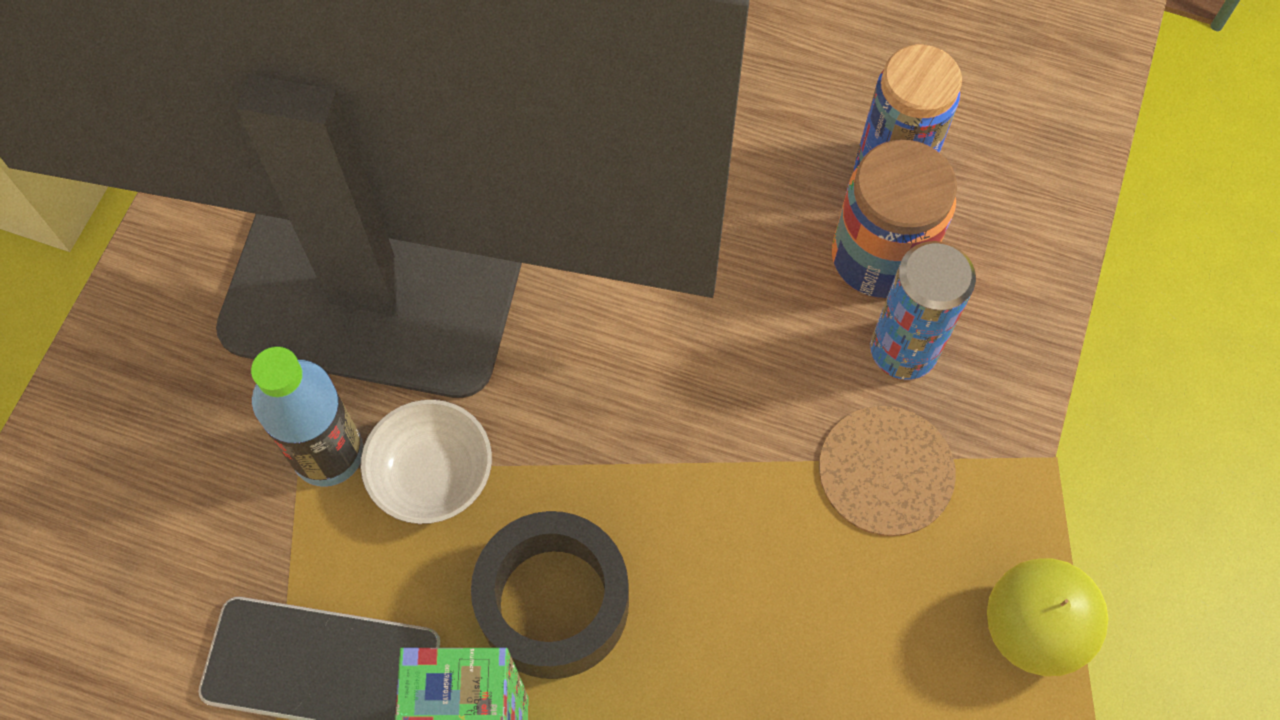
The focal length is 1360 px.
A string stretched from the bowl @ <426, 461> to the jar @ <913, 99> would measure 447 mm.
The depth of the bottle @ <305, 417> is 904 mm.
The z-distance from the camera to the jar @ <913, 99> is 985 mm.
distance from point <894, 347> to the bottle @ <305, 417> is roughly 425 mm
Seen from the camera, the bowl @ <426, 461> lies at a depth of 1017 mm.
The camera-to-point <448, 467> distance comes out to 1015 mm.
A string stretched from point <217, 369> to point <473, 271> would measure 211 mm.
